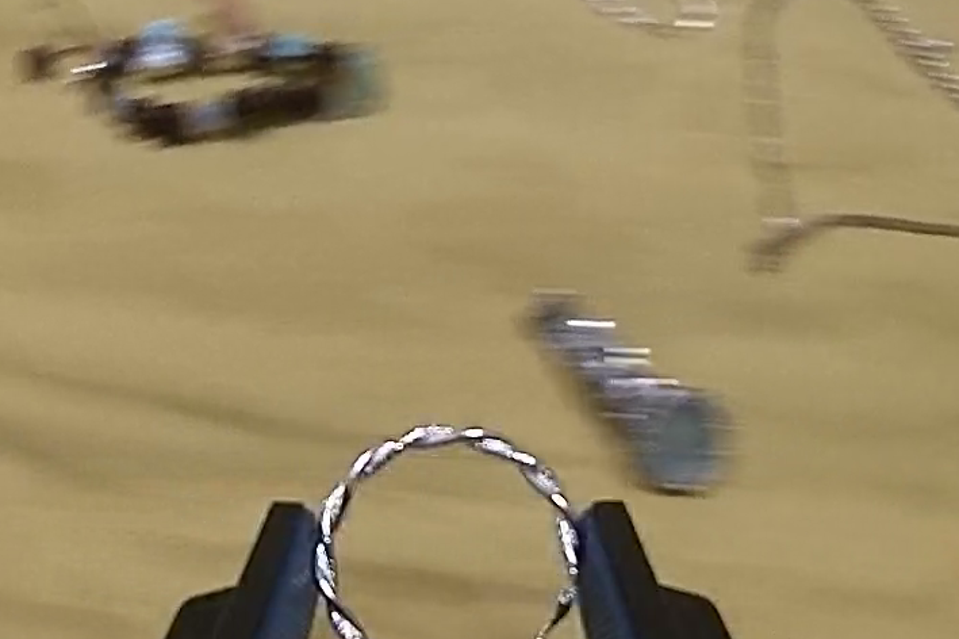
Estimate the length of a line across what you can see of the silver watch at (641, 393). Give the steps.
True span ≈ 5.5 cm
Opposite edges: (575, 299), (710, 489)
Span in pixels = √((710 − 575)² + (489 − 299)²) = 233 px
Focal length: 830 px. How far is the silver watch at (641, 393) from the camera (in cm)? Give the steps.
Depth = focal length × true span / span in pixels = 830 × 5.5 / 233 = 19.6 cm
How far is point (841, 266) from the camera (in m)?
0.212
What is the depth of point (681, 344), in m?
0.195
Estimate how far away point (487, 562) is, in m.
0.166
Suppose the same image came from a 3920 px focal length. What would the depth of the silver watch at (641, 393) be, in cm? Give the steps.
Depth = focal length × true span / span in pixels = 3920 × 5.5 / 233 = 92.5 cm
